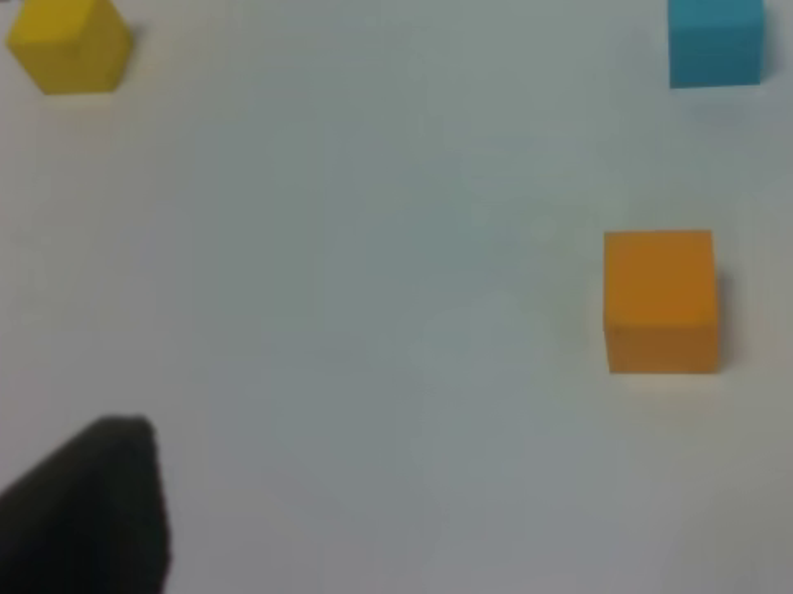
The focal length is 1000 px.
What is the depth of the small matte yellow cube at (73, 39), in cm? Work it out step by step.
Physical size ~ 5.9 cm
Opposite edges: (7, 42), (131, 37)
Size in pixels = sqrt((131 - 7)**2 + (42 - 37)**2) = 124 px
Distance from the camera = focal length * physical size / size in pixels = 1000 * 5.9 / 124 = 47.6 cm
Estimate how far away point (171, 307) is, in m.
0.422
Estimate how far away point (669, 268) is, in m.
0.360
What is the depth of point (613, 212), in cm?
42.3
